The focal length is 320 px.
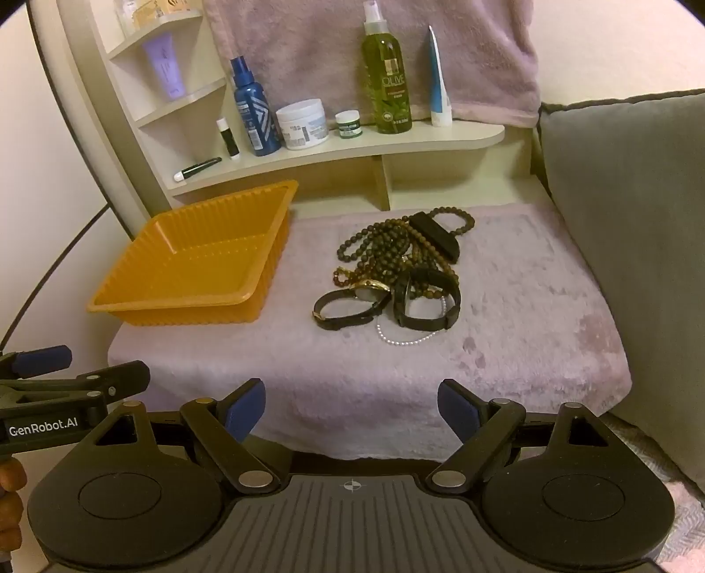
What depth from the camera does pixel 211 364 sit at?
1.018 feet

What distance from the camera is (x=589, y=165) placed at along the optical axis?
0.256 meters

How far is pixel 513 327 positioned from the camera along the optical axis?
269mm

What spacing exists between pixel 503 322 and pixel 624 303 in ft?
0.420

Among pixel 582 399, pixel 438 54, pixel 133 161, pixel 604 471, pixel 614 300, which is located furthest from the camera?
pixel 133 161

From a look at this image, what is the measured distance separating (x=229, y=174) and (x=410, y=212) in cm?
25.7

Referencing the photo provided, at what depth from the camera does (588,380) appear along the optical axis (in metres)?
0.220

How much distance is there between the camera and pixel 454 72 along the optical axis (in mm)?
334

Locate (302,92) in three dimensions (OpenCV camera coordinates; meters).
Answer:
(-0.066, -0.293, 0.385)

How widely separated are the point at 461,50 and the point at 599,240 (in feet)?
0.930

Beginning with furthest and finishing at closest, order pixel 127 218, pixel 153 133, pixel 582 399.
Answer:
pixel 127 218 > pixel 153 133 > pixel 582 399

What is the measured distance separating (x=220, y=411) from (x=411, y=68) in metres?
0.434

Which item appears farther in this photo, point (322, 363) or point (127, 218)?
point (127, 218)

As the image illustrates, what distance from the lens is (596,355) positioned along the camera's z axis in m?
0.228

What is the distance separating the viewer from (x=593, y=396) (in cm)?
22.2

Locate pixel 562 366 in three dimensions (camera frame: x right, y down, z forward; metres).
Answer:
(0.177, 0.051, 0.233)

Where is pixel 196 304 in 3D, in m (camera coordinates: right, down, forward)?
(-0.146, -0.001, 0.290)

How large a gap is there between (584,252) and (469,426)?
1.020 ft

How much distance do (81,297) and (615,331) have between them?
788 mm

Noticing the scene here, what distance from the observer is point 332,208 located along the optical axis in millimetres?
468

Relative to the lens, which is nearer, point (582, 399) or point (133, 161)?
point (582, 399)

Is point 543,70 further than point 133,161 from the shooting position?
No

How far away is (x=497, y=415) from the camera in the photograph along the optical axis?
0.080 meters
